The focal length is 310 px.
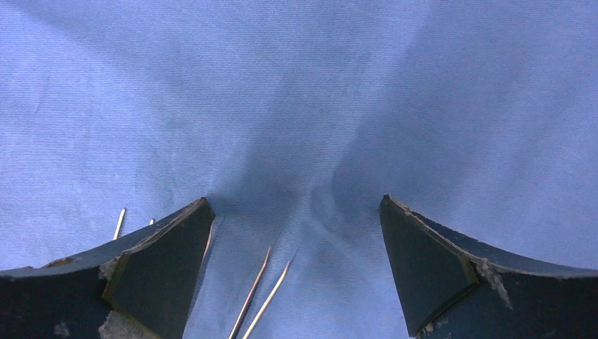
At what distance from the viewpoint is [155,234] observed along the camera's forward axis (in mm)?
96

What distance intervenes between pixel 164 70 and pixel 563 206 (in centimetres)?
20.8

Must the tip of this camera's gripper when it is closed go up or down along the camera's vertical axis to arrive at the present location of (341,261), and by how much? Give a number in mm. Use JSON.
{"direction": "down", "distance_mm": 31}

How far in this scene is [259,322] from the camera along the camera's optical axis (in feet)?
0.544

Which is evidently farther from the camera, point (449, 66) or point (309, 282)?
point (309, 282)

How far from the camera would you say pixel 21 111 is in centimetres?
13.8

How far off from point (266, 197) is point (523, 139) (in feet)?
0.423

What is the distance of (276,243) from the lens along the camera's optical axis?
0.156 meters

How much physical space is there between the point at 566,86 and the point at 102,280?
197mm

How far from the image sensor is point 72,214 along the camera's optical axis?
150 millimetres

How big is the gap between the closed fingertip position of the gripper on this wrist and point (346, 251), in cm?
3.8

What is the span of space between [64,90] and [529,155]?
223 mm

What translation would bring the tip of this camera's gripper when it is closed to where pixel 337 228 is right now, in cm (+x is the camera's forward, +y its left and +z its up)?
(0.5, -2.2, -1.3)

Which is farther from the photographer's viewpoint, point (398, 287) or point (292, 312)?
point (292, 312)

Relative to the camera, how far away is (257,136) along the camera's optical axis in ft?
0.471

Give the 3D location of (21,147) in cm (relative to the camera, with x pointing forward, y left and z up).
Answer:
(14.2, 13.0, 1.1)

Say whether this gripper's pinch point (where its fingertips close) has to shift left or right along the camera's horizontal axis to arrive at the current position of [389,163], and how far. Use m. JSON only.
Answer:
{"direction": "right", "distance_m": 0.046}

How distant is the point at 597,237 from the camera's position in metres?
0.161

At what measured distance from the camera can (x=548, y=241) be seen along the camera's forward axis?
16.0cm

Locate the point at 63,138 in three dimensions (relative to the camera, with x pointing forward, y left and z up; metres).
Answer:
(0.141, 0.109, 0.015)

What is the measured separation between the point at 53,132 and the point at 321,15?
0.134 metres

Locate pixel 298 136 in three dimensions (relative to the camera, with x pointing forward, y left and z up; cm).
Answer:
(14.4, -0.1, 1.6)

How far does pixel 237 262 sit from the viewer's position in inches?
6.20

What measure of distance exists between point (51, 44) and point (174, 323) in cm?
12.9
